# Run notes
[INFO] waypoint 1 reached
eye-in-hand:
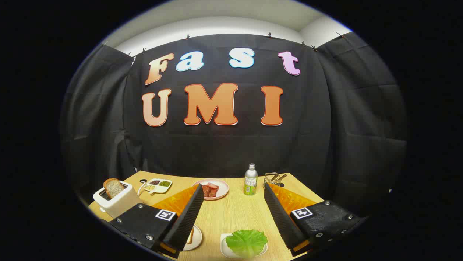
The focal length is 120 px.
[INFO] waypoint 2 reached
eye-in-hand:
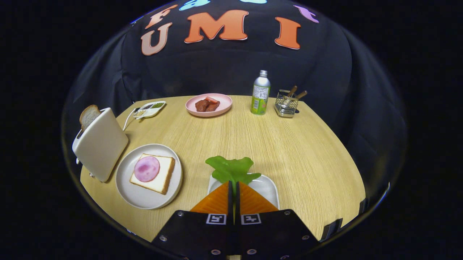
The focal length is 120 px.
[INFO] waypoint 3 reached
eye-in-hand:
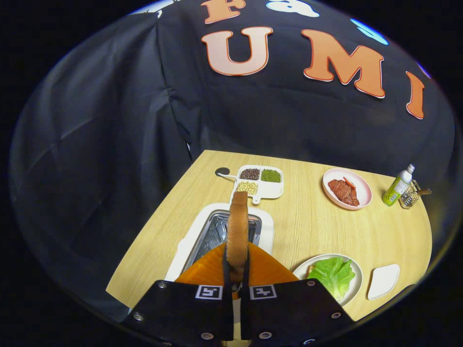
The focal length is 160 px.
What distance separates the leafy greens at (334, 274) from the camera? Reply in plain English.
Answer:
From where the picture was taken, the leafy greens at (334, 274) is about 21.7 cm away.
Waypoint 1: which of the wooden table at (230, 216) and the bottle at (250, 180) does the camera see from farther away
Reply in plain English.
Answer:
Comparing the bottle at (250, 180) and the wooden table at (230, 216), the more distant object is the bottle.
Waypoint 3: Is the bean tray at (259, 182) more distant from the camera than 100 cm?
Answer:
No.
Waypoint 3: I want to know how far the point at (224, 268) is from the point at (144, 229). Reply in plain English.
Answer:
The point at (224, 268) and the point at (144, 229) are 39.7 cm apart.
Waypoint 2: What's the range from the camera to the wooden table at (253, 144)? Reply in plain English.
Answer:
The wooden table at (253, 144) is at a depth of 33.9 cm.
